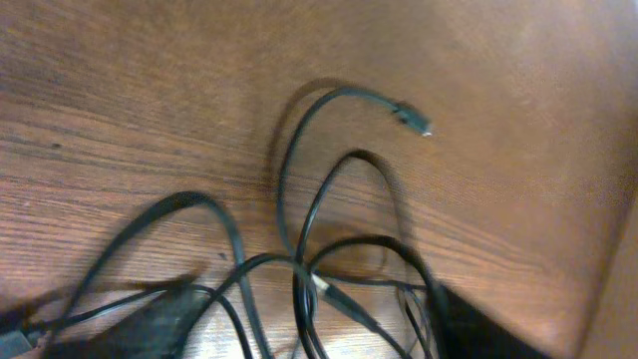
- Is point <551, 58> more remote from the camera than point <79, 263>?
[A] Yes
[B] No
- [A] Yes
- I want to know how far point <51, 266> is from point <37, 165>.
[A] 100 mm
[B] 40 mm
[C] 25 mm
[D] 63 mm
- [B] 40 mm
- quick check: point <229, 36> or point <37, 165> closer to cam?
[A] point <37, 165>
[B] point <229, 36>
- [A] point <37, 165>
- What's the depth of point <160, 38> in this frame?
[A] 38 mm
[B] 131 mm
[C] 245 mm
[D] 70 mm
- [B] 131 mm
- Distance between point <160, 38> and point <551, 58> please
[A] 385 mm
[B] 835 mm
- [A] 385 mm
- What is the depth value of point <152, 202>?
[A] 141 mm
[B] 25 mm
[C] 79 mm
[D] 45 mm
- [A] 141 mm
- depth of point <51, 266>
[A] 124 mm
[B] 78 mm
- [A] 124 mm
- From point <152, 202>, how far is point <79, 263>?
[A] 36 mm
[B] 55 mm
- [A] 36 mm
